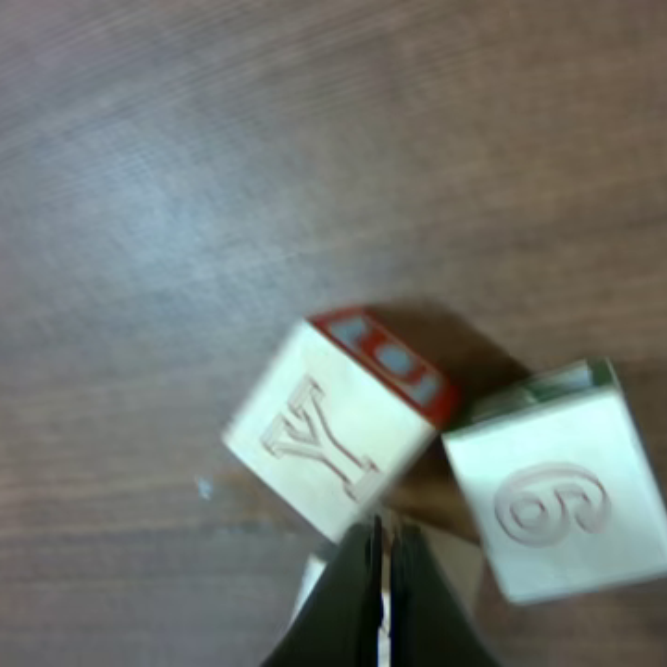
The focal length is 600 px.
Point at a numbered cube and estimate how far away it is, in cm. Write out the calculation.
Pixel: (343, 414)
Edge pixels: (274, 488), (398, 342)
Size in pixels = sqrt((398 - 274)^2 + (488 - 342)^2) = 192 px
True size ≈ 3.7 cm
Depth = focal length * true size / size in pixels = 600 * 3.7 / 192 = 11.6 cm
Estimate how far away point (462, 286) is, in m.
0.127
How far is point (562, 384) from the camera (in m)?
0.111
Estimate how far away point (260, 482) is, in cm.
14.7
